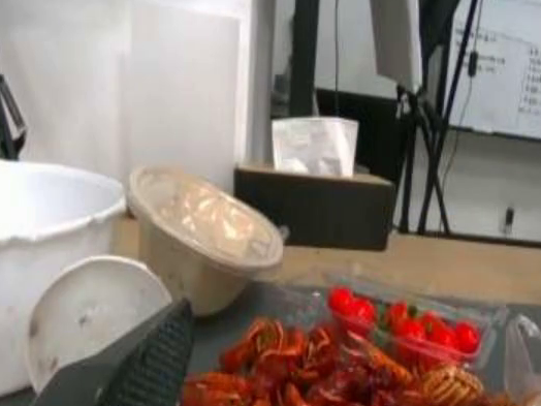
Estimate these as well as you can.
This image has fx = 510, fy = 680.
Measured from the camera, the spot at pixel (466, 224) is 112.2 in away.
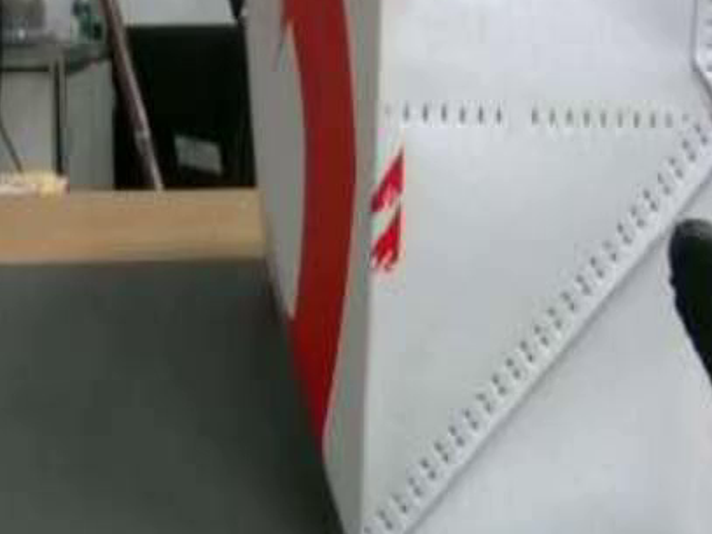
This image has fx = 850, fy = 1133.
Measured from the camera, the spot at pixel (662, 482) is 8.9 in away.
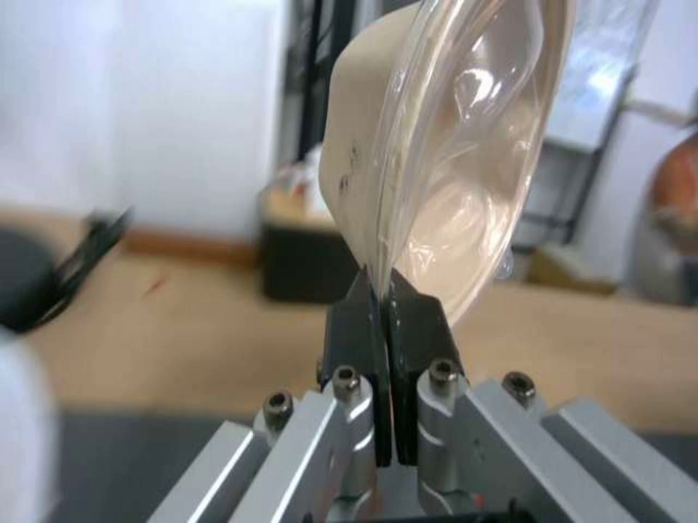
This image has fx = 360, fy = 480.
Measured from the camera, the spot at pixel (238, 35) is 15.0 in away.
